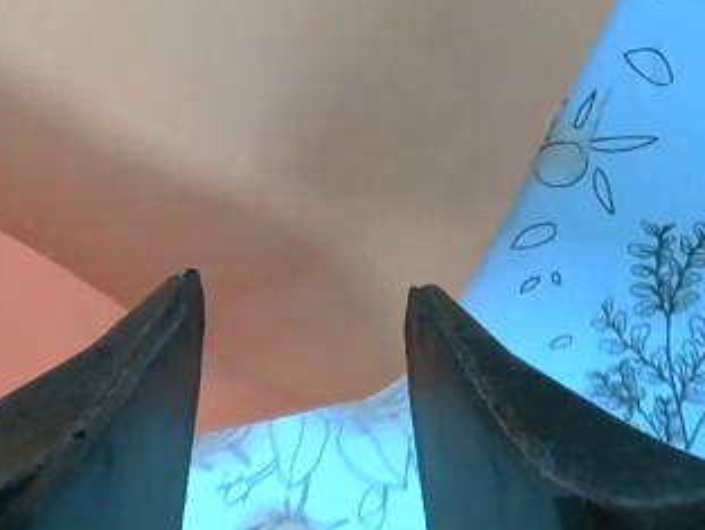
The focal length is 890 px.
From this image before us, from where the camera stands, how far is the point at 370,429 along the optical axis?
186 mm

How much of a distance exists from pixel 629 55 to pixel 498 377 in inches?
3.02

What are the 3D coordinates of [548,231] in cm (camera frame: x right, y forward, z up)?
(3.6, 16.5, 0.6)

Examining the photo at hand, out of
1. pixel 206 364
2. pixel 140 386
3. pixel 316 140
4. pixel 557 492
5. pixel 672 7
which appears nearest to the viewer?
pixel 557 492

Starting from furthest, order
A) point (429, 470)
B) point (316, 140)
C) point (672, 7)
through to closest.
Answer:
point (316, 140)
point (672, 7)
point (429, 470)

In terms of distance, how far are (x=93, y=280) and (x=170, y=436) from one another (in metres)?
0.082

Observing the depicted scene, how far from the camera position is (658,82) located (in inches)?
6.01

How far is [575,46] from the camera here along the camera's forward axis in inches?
6.05

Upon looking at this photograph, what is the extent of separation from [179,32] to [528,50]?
6.6 cm

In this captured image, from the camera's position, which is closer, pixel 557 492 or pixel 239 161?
pixel 557 492

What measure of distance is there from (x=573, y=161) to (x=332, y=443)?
77 mm

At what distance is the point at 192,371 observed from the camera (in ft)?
0.437

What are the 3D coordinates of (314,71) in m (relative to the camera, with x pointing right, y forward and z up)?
(-0.007, 0.164, 0.037)

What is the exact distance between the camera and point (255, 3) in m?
0.163

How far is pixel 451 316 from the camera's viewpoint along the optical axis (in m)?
0.125

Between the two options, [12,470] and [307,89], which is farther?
[307,89]

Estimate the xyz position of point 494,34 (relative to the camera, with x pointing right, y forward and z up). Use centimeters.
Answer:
(2.5, 15.6, 4.1)

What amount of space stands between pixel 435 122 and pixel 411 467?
0.235ft

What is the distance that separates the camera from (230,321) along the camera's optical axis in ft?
0.607

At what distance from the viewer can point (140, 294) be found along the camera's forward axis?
187mm

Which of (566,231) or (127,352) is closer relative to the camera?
(127,352)

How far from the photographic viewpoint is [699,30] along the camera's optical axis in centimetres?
14.9

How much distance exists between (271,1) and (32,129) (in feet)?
0.193
